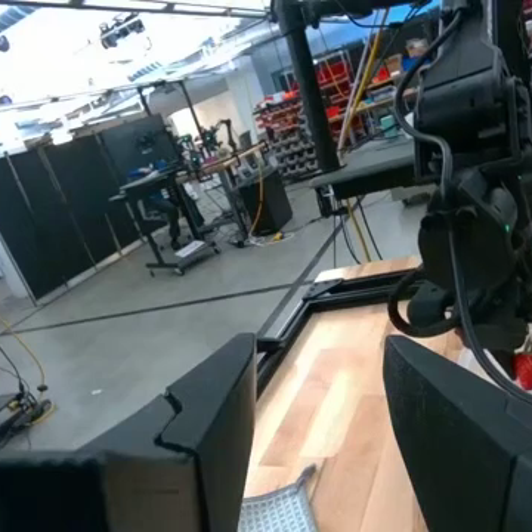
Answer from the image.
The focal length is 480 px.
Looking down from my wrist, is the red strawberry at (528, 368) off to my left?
No.
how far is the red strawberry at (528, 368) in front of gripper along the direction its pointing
23.9 cm.
